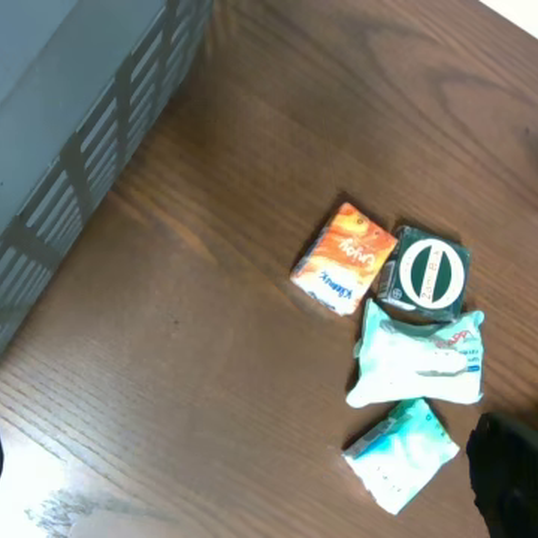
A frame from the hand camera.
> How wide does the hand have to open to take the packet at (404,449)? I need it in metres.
Best guess: 0.055m.
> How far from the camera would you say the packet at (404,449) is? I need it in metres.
It's about 0.357m away.
